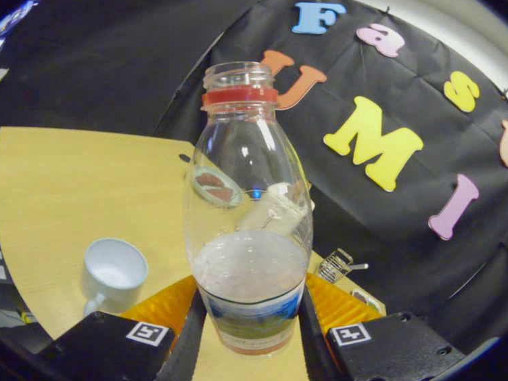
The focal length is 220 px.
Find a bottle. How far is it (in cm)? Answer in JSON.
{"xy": [249, 228], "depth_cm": 8.3}
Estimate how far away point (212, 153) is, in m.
0.085
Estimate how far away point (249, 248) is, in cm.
8.4
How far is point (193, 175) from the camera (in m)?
0.088
